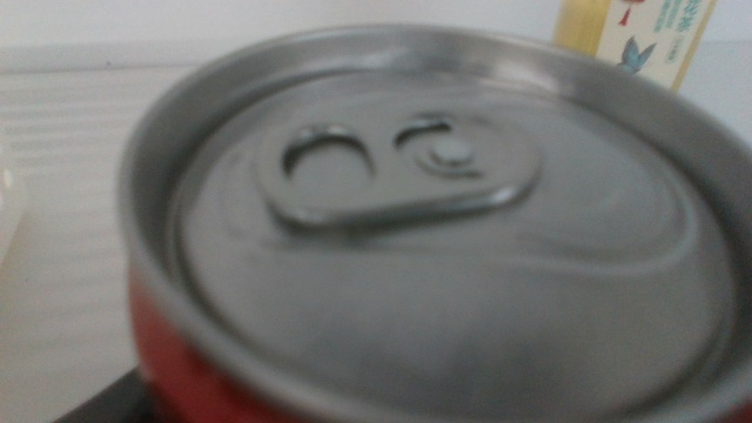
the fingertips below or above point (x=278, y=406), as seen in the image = above
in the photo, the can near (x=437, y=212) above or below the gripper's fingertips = above
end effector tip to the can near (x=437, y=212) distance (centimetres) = 12.2
